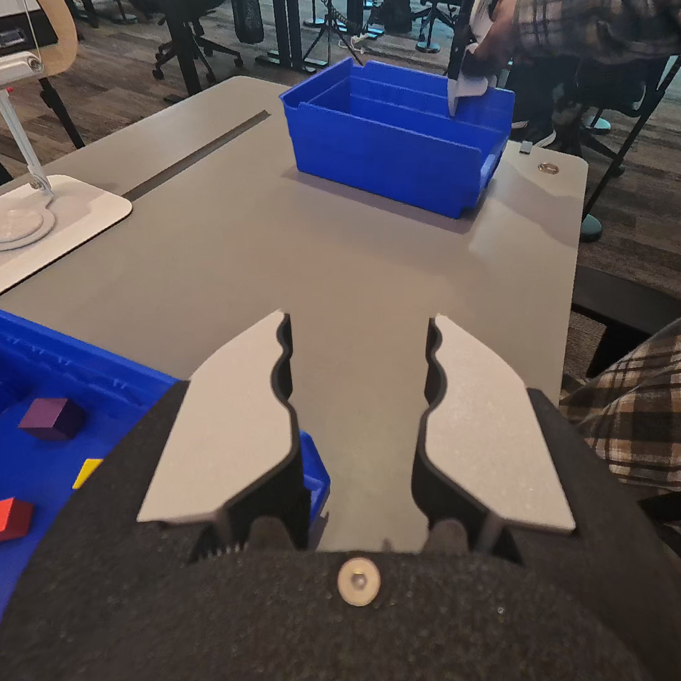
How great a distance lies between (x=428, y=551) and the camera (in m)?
0.056

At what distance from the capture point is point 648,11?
1.060 feet

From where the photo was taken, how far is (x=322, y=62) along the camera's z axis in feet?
9.803

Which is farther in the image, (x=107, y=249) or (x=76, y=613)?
(x=107, y=249)

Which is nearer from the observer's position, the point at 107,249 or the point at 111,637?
the point at 111,637

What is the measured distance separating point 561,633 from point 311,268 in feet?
1.326

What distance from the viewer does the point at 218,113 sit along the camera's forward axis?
0.680 meters

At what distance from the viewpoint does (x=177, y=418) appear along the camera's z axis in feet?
0.269

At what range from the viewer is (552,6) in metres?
0.375

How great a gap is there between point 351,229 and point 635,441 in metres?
0.383

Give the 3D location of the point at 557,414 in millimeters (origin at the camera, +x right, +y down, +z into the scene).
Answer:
(53, 18, 80)

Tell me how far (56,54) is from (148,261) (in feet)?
0.746

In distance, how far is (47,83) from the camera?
1.090 meters

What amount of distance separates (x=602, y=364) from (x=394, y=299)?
397 millimetres

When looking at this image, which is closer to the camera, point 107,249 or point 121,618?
point 121,618

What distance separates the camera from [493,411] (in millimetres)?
81

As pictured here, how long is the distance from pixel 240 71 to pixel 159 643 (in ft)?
11.994

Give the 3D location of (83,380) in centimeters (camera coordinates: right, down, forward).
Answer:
(-18.5, 2.9, 26.6)

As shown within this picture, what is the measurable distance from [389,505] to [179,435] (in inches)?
8.85

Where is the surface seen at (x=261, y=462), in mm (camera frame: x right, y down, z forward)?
(-16, 25, 71)

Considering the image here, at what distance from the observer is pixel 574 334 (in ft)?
4.233
